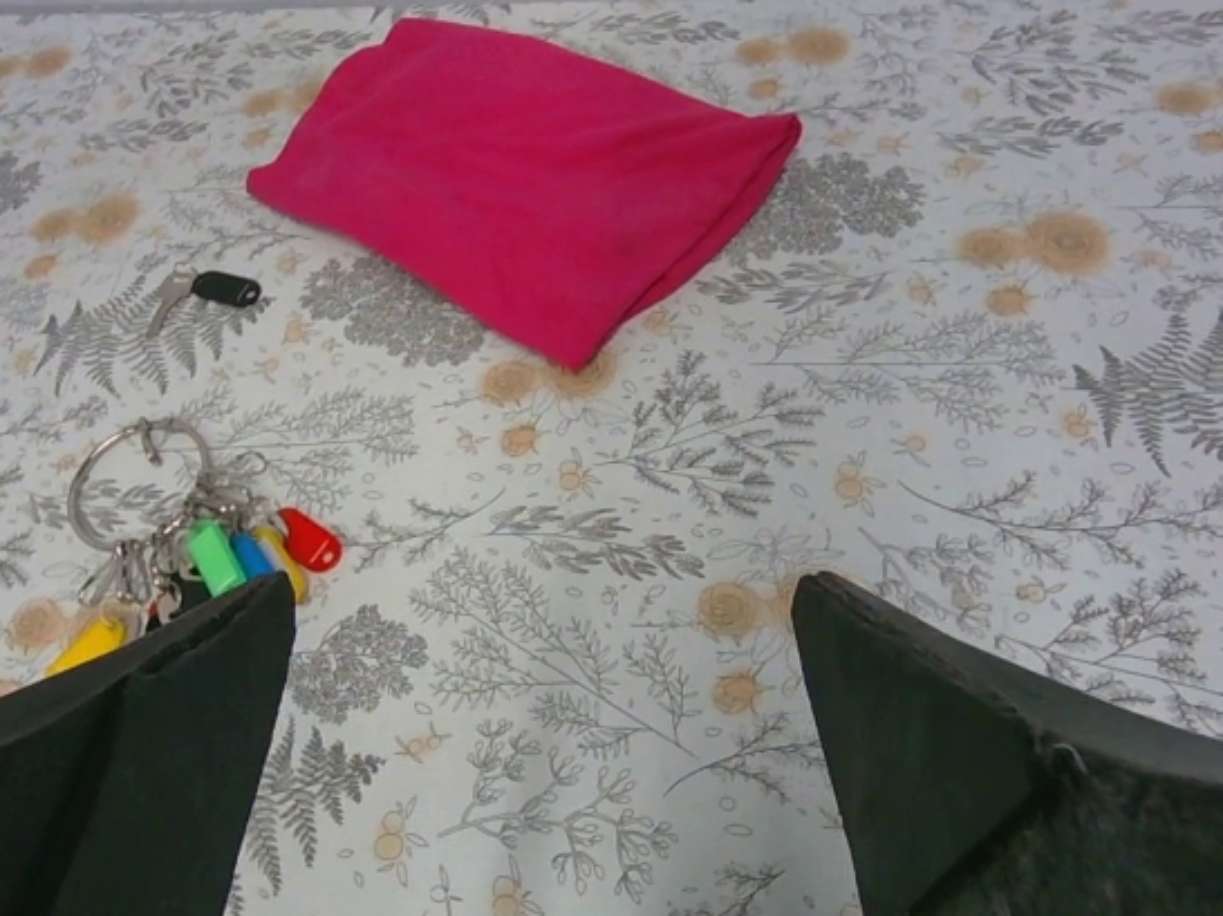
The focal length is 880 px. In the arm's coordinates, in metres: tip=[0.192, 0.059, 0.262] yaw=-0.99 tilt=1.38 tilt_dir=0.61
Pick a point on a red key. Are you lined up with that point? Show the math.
Red key: at (310, 543)
Spot straight below the gripper: (643, 816)
Offset right in the picture ~ -0.163 m
Offset up in the picture ~ 0.136 m
Picture right, in the arm's axes = (cos(yaw), sin(yaw)) = (cos(-0.99), sin(-0.99)) = (0.549, -0.836)
Picture up, in the arm's axes = (-sin(yaw), cos(yaw)) = (0.836, 0.549)
Move = offset right * picture right + offset up * picture up = -0.163 * (0.549, -0.836) + 0.136 * (0.836, 0.549) = (0.024, 0.211) m
Target = tip + move = (0.192, 0.059) + (0.024, 0.211) = (0.216, 0.270) m
Length of the move = sqrt(0.024**2 + 0.211**2) = 0.212 m
Lined up (within 0.02 m)? 0.212 >= 0.02, so no
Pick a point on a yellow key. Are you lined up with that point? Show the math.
Yellow key: at (265, 536)
Spot straight below the gripper: (643, 816)
Offset right in the picture ~ -0.187 m
Offset up in the picture ~ 0.140 m
Picture right, in the arm's axes = (cos(yaw), sin(yaw)) = (cos(-0.99), sin(-0.99)) = (0.549, -0.836)
Picture up, in the arm's axes = (-sin(yaw), cos(yaw)) = (0.836, 0.549)
Move = offset right * picture right + offset up * picture up = -0.187 * (0.549, -0.836) + 0.140 * (0.836, 0.549) = (0.014, 0.233) m
Target = tip + move = (0.192, 0.059) + (0.014, 0.233) = (0.206, 0.292) m
Length of the move = sqrt(0.014**2 + 0.233**2) = 0.233 m
Lined up (within 0.02 m)? 0.233 >= 0.02, so no
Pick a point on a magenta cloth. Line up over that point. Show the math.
Magenta cloth: at (538, 180)
Spot straight below the gripper: (643, 816)
Offset right in the picture ~ -0.043 m
Offset up in the picture ~ 0.368 m
Picture right, in the arm's axes = (cos(yaw), sin(yaw)) = (cos(-0.99), sin(-0.99)) = (0.549, -0.836)
Picture up, in the arm's axes = (-sin(yaw), cos(yaw)) = (0.836, 0.549)
Move = offset right * picture right + offset up * picture up = -0.043 * (0.549, -0.836) + 0.368 * (0.836, 0.549) = (0.284, 0.238) m
Target = tip + move = (0.192, 0.059) + (0.284, 0.238) = (0.476, 0.297) m
Length of the move = sqrt(0.284**2 + 0.238**2) = 0.371 m
Lined up before moving (within 0.02 m)? 0.371 >= 0.02, so no
